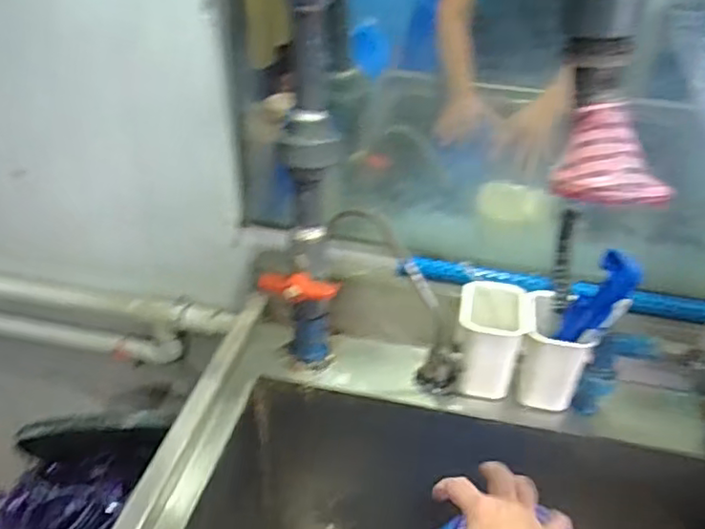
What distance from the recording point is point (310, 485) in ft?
3.63

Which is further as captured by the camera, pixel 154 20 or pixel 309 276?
pixel 154 20

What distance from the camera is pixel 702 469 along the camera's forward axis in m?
0.81

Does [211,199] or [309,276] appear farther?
[211,199]

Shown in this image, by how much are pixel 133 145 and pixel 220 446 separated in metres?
0.50

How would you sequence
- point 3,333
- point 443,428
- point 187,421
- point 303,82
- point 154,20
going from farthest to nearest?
1. point 3,333
2. point 443,428
3. point 154,20
4. point 303,82
5. point 187,421

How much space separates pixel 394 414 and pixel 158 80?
698mm

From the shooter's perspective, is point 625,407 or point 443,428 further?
point 443,428

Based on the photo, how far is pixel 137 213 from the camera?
1011 mm

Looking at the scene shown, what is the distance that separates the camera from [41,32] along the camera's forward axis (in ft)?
2.76

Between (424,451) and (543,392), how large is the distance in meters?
0.47

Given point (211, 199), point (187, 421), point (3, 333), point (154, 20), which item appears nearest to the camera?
point (187, 421)

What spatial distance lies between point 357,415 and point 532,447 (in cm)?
45.1

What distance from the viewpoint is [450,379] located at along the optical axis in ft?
2.54

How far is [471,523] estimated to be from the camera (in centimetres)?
49.9

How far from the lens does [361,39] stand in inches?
78.21

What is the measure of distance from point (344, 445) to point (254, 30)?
0.74 m

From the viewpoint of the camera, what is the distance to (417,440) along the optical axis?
3.807 ft

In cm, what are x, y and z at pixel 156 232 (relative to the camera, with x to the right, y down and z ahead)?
(-32.0, -5.2, 103.0)

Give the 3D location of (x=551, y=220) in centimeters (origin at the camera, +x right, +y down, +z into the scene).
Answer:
(27.6, -6.2, 87.5)

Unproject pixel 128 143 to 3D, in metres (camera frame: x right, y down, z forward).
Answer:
(-0.337, -0.182, 0.950)

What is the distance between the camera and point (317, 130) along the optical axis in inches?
27.05

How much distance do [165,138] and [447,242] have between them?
453 mm
